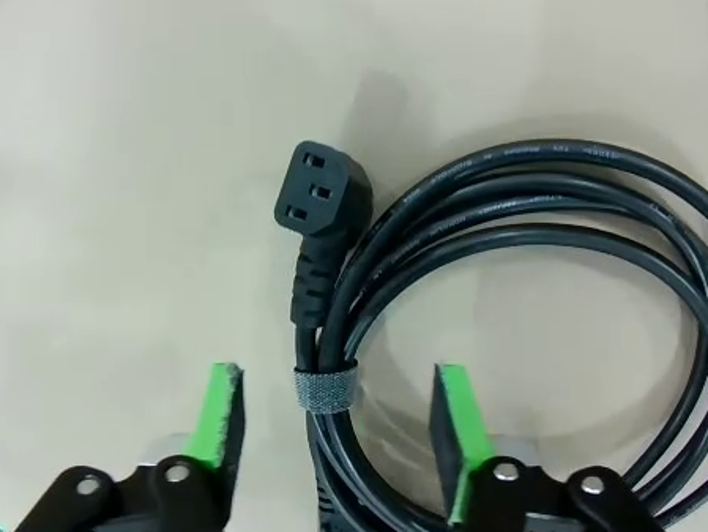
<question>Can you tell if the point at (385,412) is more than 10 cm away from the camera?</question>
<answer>yes</answer>
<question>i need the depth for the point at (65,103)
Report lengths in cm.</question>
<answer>18.8 cm</answer>
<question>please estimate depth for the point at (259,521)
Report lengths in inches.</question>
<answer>9.7 in</answer>
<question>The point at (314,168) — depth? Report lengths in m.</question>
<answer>0.139 m</answer>
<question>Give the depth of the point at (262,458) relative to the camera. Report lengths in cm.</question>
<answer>23.0 cm</answer>
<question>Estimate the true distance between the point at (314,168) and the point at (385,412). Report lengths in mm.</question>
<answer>106 mm</answer>
